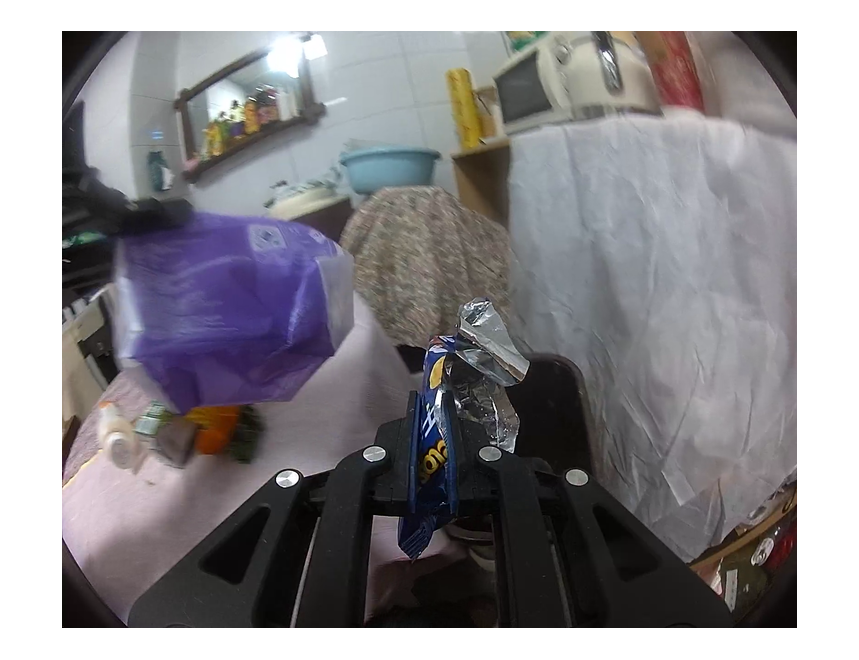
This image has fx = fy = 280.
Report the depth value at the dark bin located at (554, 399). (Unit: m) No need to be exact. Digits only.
0.45
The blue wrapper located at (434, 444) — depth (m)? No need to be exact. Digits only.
0.09
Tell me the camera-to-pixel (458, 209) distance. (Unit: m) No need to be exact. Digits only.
0.81
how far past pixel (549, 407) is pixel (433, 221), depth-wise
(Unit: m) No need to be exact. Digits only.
0.33
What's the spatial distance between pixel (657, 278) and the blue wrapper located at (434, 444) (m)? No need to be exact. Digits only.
0.32
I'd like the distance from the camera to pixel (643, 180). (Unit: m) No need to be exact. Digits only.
0.24
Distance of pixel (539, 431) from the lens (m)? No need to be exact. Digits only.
0.51
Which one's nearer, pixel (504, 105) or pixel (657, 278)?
pixel (657, 278)
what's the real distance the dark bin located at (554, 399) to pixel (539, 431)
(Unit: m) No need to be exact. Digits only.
0.10
